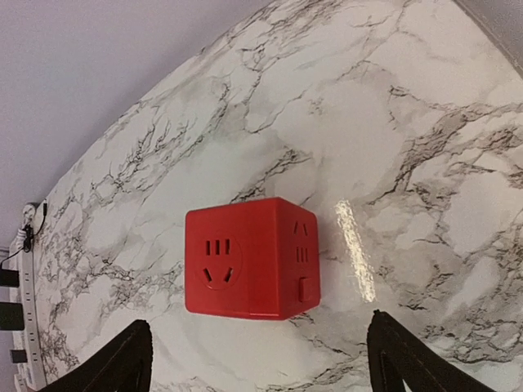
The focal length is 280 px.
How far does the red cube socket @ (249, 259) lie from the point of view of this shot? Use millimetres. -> The camera is 131 millimetres from the red cube socket @ (249, 259).
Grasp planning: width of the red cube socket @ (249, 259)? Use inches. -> Just about 3.1 inches.
